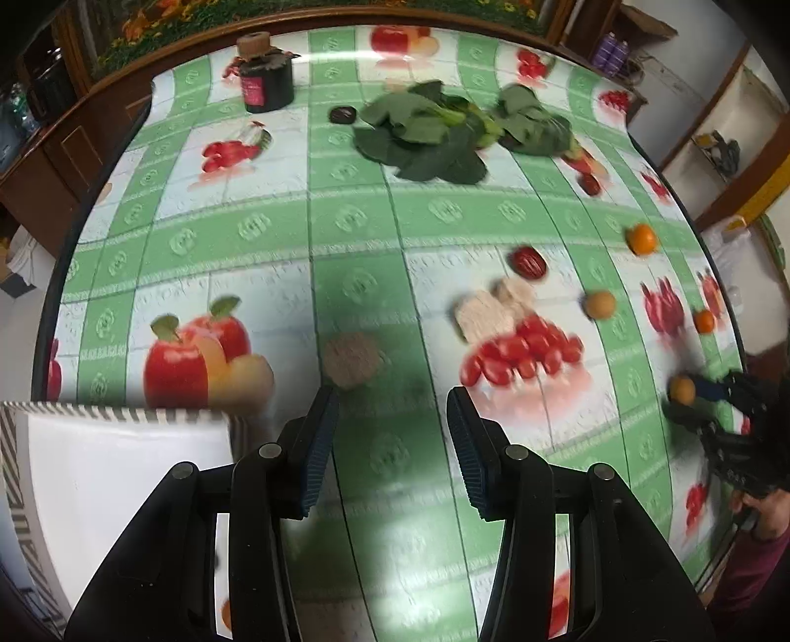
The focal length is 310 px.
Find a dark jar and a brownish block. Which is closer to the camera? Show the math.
Dark jar: at (264, 74), depth ≈ 20.3 cm
Brownish block: at (353, 358), depth ≈ 16.4 cm
Depths: 16.4 < 20.3
Closer: brownish block
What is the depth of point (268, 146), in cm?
22.3
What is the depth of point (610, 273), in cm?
21.5
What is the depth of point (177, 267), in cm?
17.1
